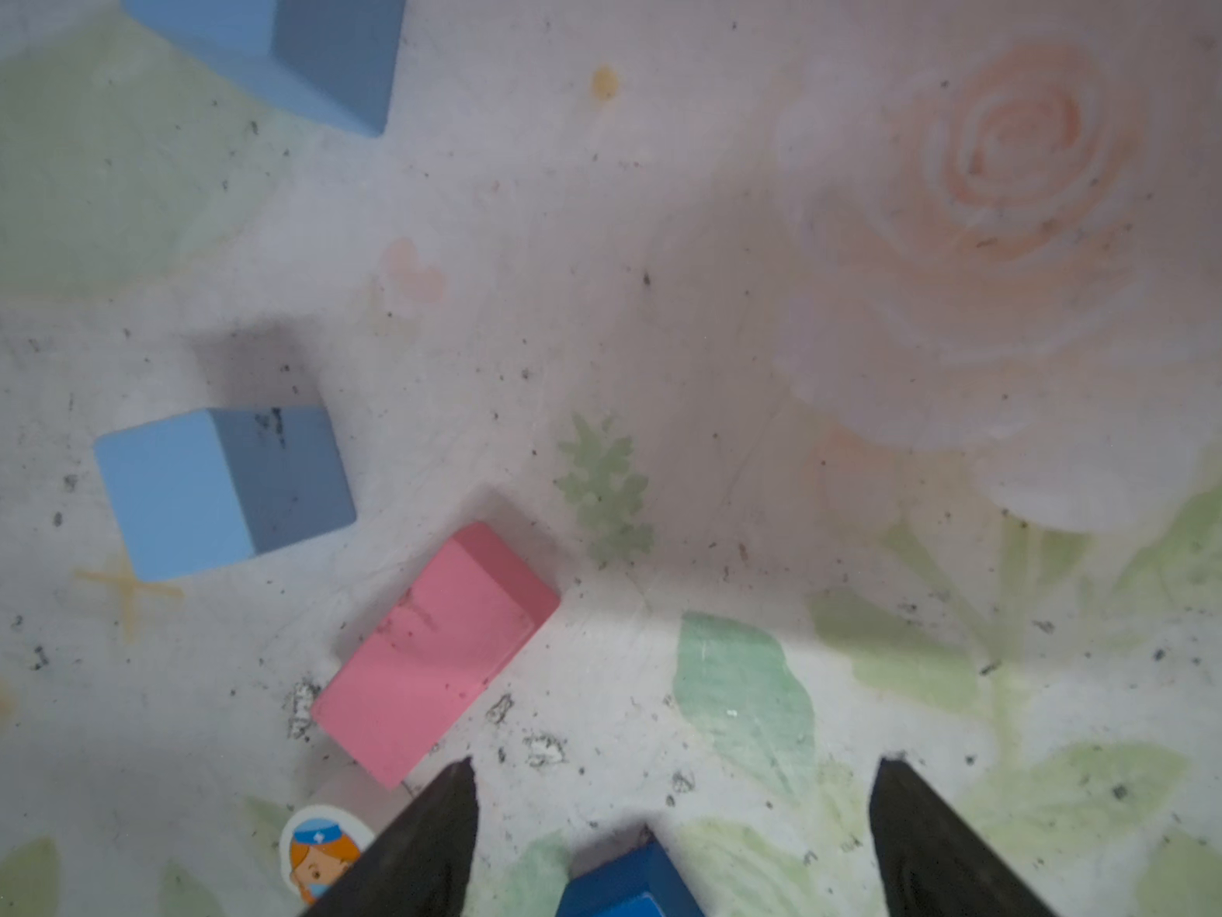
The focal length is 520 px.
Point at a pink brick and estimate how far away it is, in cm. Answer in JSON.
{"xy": [435, 654], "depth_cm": 12.3}
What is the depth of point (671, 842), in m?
0.141
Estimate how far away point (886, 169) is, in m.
0.110
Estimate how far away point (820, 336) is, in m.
0.116
